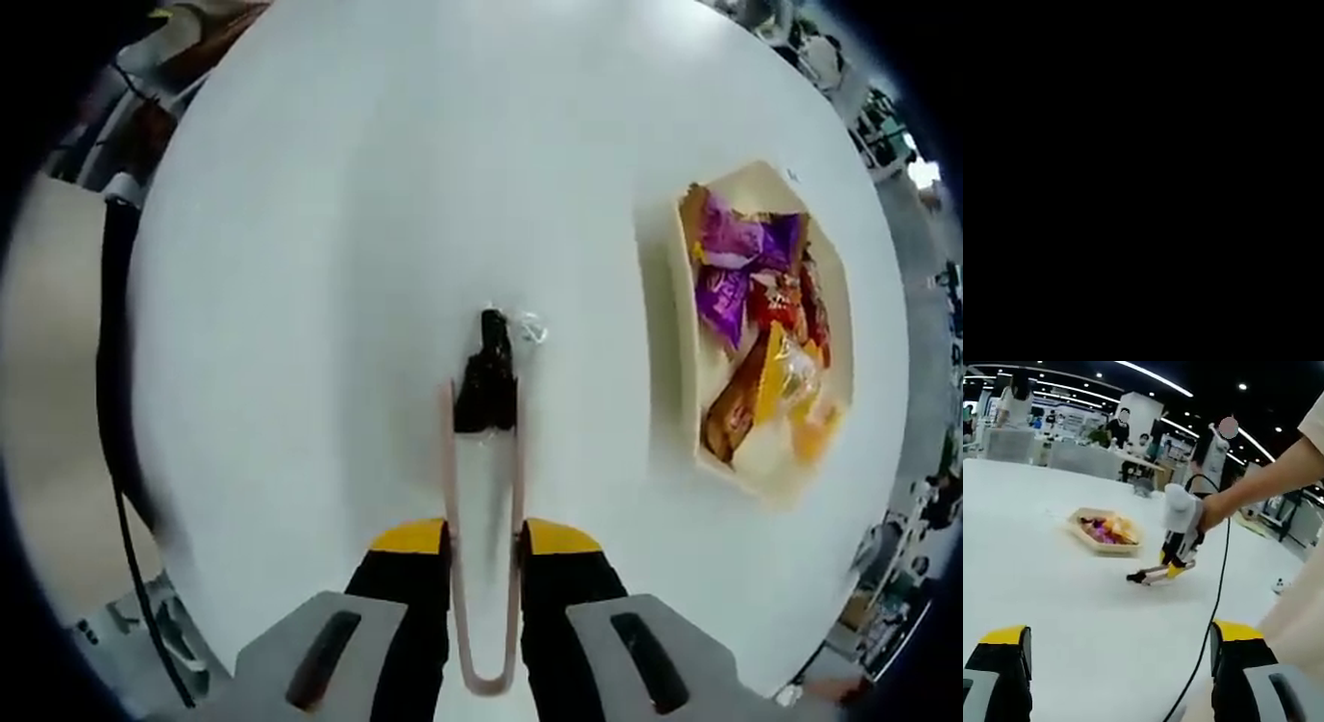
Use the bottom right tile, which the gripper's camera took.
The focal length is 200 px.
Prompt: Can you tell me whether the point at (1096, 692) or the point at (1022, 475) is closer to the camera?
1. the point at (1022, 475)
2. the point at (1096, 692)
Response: 2

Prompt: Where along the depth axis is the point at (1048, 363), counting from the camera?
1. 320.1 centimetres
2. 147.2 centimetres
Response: 1

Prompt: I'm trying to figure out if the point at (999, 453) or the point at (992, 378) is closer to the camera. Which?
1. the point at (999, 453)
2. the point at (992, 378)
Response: 1

